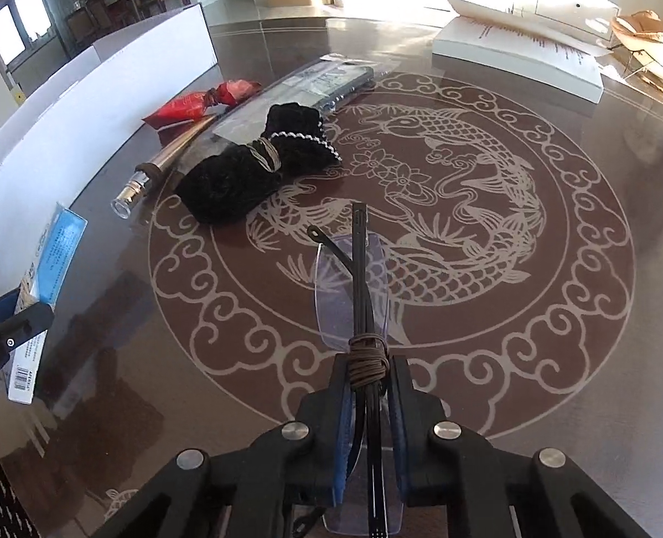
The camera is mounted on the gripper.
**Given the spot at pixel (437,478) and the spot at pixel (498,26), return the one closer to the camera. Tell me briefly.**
The spot at pixel (437,478), by the look of it.

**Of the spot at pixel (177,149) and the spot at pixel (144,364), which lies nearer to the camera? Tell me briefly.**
The spot at pixel (144,364) is nearer the lens.

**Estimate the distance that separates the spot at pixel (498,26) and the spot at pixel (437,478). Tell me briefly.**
approx 505 mm

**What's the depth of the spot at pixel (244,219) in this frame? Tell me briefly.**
230 mm or so.

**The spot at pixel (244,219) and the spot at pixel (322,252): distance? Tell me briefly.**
Close to 71 mm.

